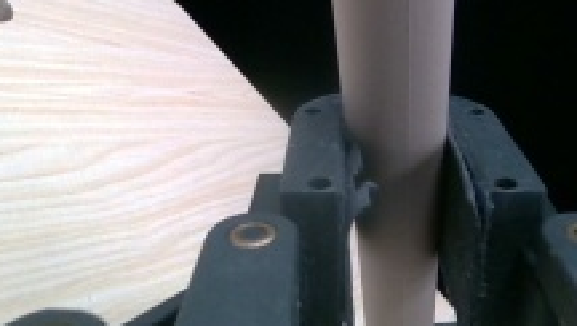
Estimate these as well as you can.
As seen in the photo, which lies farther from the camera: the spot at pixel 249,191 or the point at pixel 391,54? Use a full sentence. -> Between the spot at pixel 249,191 and the point at pixel 391,54, the greater distance from the camera belongs to the spot at pixel 249,191.
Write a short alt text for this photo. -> A dark robot gripper with a pale, smooth cylinder between its two fingers, beside a light wood-grain surface.
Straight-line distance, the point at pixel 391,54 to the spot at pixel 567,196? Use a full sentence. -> Going straight from the point at pixel 391,54 to the spot at pixel 567,196 covers 1.105 metres.
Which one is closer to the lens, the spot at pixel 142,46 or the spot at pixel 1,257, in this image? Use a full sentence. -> Depth-wise, of the spot at pixel 142,46 and the spot at pixel 1,257, the nearer is the spot at pixel 1,257.
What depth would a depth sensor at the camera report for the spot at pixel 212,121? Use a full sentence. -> Measured from the camera, the spot at pixel 212,121 is 0.466 metres away.
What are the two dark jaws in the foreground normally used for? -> They are normally used to grasp and hold objects by closing on them from both sides.
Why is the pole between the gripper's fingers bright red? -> It isn't red; it's a pale beige or greyish colour.
